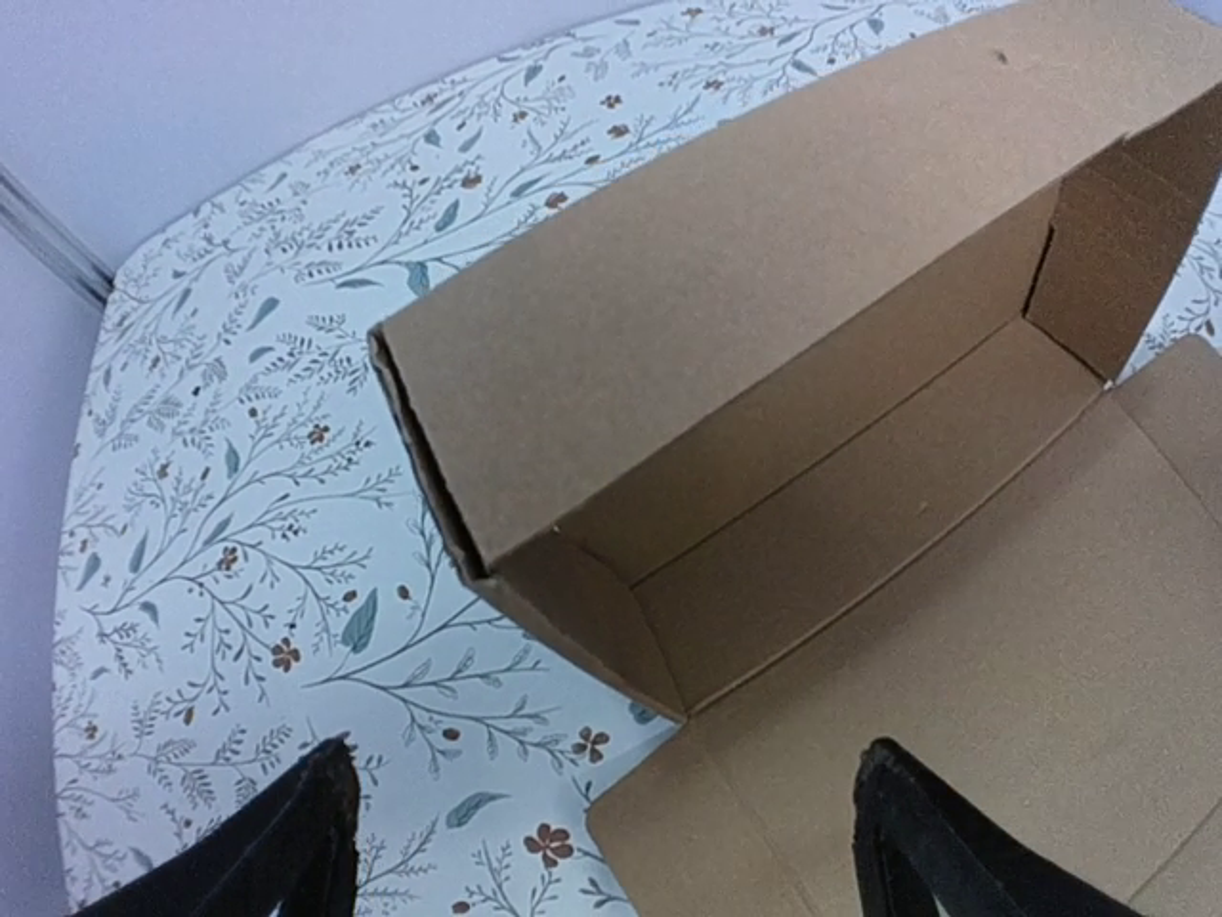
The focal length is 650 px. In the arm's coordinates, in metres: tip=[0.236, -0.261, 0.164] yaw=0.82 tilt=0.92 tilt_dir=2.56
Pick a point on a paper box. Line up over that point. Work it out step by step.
Paper box: pixel (764, 344)
Spot straight below the gripper: (693, 767)
Error right in the picture ≈ 0.030 m
Error up in the picture ≈ 0.062 m
Picture right, in the arm's axes = (cos(yaw), sin(yaw)) = (cos(0.82), sin(0.82)) = (0.682, 0.731)
Picture up, in the arm's axes = (-sin(yaw), cos(yaw)) = (-0.731, 0.682)
Move = error right · picture right + error up · picture up = 0.030 · (0.682, 0.731) + 0.062 · (-0.731, 0.682) = (-0.025, 0.064) m
Goal = tip + move = (0.236, -0.261) + (-0.025, 0.064) = (0.211, -0.197) m
Distance to move = √((-0.025)² + 0.064²) = 0.069 m
Lined up already (within 0.02 m)? 0.069 ≥ 0.02, so no
